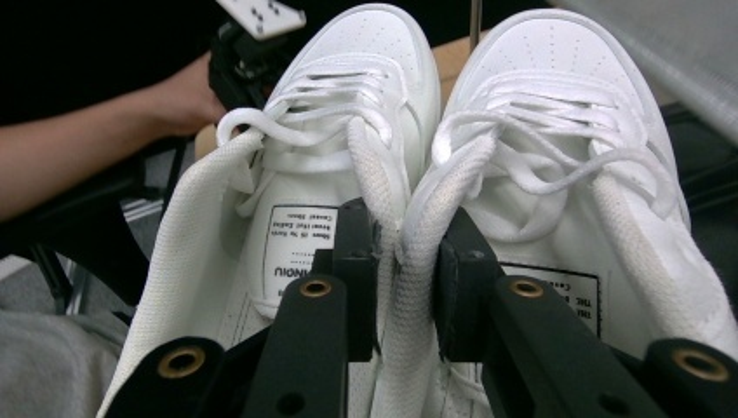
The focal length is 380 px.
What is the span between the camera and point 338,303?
6.5 centimetres

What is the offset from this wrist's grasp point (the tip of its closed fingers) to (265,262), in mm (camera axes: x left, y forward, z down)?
(47, 29, 11)

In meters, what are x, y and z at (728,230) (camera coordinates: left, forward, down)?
(-0.274, 0.285, 0.016)

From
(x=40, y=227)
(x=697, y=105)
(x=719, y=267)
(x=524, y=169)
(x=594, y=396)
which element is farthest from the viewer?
(x=40, y=227)

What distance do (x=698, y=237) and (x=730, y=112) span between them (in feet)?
0.422

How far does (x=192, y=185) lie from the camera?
0.096m

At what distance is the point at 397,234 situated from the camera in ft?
0.304

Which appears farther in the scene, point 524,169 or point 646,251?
point 524,169

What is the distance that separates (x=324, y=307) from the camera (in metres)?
0.064

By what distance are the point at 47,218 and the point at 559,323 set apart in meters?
0.544

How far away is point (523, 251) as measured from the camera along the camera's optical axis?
0.428ft

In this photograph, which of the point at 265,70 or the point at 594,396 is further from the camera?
the point at 265,70

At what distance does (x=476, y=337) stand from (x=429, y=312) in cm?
1.3

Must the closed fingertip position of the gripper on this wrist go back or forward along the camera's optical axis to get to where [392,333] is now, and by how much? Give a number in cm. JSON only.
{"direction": "back", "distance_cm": 2.3}

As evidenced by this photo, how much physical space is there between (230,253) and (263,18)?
0.253m

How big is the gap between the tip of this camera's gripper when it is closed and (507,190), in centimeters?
4.3

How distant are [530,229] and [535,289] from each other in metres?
0.062

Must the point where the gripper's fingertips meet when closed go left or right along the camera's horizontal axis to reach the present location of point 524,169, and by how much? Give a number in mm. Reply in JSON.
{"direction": "right", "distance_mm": 39}

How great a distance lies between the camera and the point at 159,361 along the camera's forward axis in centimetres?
5.7

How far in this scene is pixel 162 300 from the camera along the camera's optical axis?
0.099 metres

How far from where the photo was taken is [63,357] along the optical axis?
0.328 metres

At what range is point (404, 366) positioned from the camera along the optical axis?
0.296 feet

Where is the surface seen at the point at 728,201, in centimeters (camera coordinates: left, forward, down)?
(-27.7, 28.8, -0.7)

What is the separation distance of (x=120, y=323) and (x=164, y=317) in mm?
366

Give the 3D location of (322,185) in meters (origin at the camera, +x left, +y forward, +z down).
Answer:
(0.017, 0.146, -0.009)

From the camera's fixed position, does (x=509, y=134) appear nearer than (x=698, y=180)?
Yes

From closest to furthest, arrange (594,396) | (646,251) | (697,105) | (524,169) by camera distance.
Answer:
(594,396) → (646,251) → (524,169) → (697,105)
